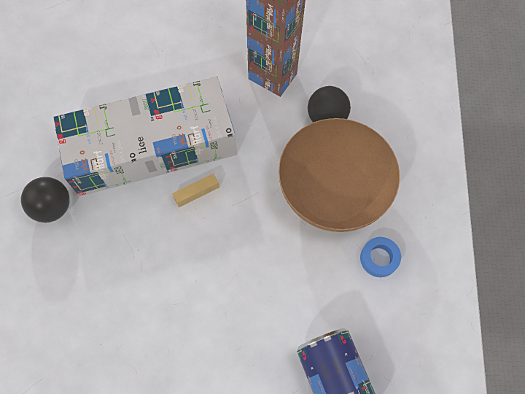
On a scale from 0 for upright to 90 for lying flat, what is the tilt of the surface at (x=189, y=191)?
89 degrees
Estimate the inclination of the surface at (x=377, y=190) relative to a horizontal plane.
53 degrees
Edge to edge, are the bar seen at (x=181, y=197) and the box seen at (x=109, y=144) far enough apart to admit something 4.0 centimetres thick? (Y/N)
N
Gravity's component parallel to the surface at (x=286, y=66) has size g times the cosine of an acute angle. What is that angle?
0 degrees
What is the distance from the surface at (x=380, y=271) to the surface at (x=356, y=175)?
15.4 centimetres
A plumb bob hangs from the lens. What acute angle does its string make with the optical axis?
21 degrees
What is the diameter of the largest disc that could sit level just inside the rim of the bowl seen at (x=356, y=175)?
16.9 centimetres
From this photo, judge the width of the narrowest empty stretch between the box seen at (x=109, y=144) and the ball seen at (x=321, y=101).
12.3 centimetres
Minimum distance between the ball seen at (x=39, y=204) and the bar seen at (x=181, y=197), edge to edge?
14.9 centimetres
